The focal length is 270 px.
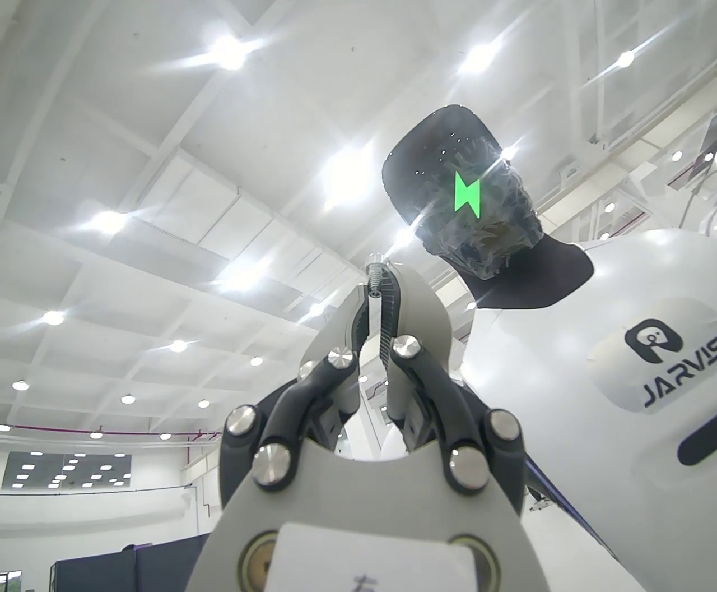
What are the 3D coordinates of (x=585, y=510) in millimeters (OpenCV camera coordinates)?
(179, 189, 210)

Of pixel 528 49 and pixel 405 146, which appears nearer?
pixel 405 146

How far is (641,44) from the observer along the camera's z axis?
2.94 metres

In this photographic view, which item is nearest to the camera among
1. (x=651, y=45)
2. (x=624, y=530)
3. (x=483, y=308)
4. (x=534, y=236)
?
(x=624, y=530)

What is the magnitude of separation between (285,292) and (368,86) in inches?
151.31

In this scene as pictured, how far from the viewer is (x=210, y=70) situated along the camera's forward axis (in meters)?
3.03

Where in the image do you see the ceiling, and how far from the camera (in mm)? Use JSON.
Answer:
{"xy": [139, 140], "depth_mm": 3324}

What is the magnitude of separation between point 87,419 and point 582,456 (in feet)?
29.71

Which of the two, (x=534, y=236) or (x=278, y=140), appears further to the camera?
(x=278, y=140)

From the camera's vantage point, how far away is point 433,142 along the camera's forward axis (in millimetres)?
331

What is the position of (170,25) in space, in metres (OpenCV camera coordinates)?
(-2.207, -2.841, 2.632)

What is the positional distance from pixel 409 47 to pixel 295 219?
2.77 meters

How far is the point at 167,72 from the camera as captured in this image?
293.9cm

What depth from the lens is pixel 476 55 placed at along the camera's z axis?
3.16 m

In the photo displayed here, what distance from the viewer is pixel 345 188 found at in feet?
13.74

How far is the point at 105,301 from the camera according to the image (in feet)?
14.30

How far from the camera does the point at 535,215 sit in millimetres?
324

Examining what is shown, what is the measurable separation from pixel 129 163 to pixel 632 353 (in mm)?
5144
